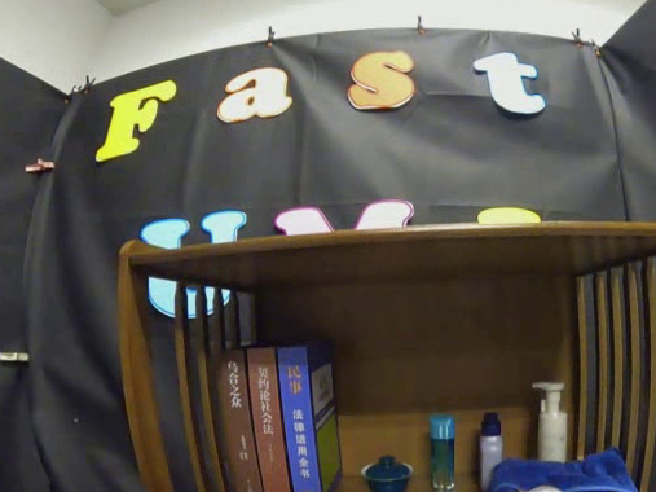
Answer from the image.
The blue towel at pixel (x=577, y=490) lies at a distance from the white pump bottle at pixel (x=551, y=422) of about 7.4 inches.
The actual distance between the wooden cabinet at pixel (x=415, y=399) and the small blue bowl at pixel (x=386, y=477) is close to 6.9 inches.
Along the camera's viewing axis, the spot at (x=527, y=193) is 45.8 inches out.
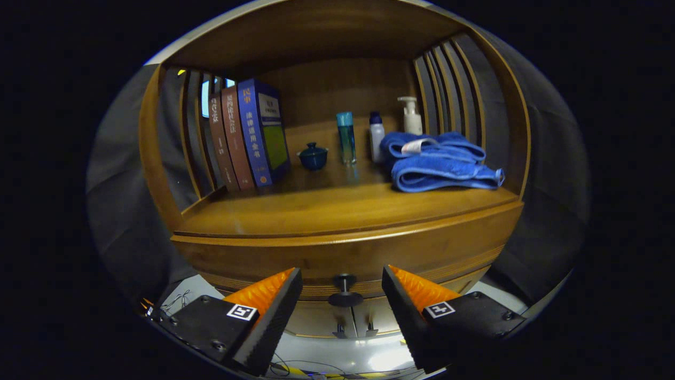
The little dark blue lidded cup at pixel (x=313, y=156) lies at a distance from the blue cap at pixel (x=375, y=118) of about 7.0 inches.
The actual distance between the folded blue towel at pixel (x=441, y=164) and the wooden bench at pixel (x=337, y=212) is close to 6.1 inches.
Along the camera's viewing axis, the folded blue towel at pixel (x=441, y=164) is 8.0 inches out.
